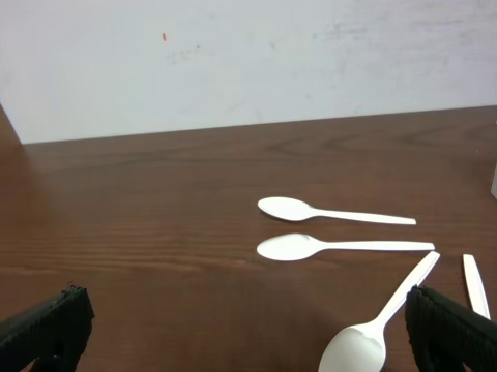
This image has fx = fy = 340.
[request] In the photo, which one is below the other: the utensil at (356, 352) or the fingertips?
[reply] the utensil at (356, 352)
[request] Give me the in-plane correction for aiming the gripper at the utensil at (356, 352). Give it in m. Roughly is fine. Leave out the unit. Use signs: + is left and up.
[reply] -0.08, -0.14
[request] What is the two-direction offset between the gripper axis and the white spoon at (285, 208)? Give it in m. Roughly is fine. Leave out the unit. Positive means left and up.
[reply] -0.05, -0.12
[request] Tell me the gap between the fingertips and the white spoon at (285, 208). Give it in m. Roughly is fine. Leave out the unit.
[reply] 0.29
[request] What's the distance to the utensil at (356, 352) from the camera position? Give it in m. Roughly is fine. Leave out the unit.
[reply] 0.24
